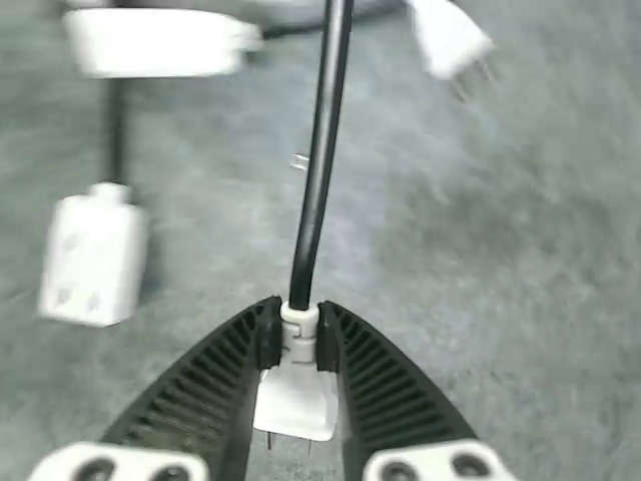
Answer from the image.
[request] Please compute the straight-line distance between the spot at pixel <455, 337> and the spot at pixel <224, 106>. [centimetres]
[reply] 14.8
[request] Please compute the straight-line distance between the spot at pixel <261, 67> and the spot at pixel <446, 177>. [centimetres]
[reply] 9.4
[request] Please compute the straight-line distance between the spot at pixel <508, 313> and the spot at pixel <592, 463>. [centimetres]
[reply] 8.7
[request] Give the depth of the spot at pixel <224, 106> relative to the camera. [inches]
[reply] 7.9
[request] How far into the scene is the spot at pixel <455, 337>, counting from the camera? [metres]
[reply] 0.212
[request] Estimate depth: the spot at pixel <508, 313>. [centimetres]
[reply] 21.0
